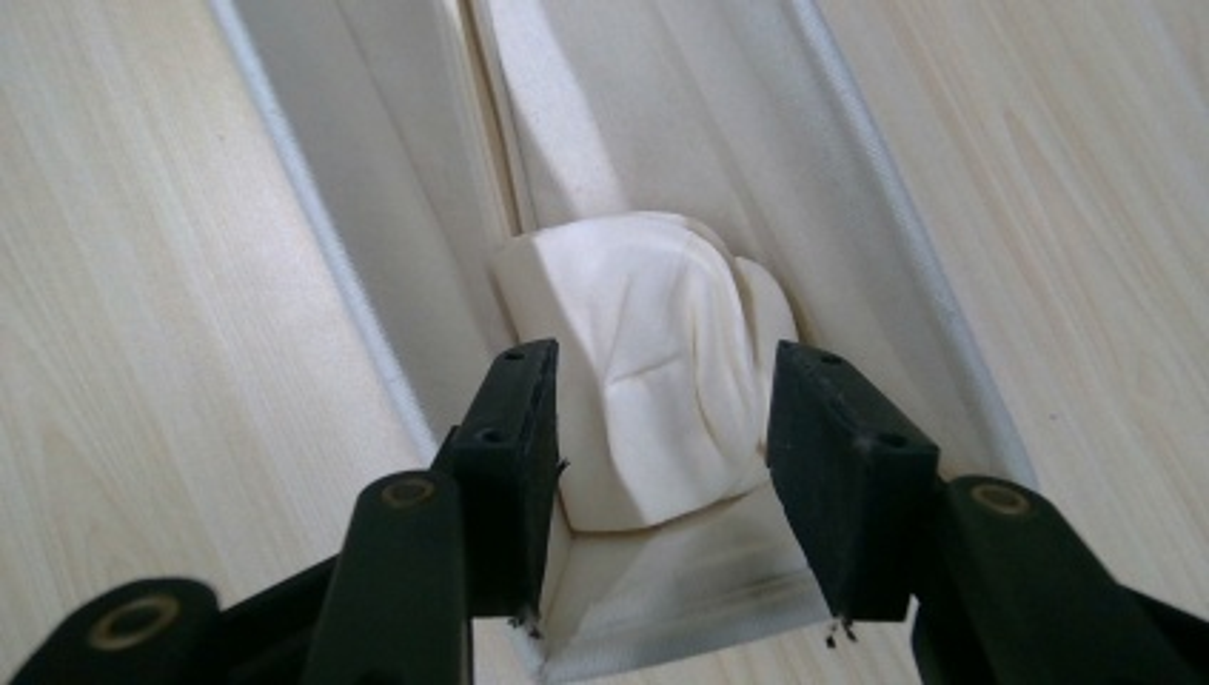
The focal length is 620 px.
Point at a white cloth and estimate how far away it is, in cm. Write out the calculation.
Location: (665, 315)
Endpoints: (619, 216), (706, 506)
Size in the image = √((706 - 619)² + (506 - 216)²) = 303 px
True size ≈ 7.9 cm
Distance = focal length · true size / size in the image = 620 · 7.9 / 303 = 16.2 cm
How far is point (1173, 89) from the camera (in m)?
0.209
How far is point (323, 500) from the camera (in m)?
0.216
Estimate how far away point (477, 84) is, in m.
0.210
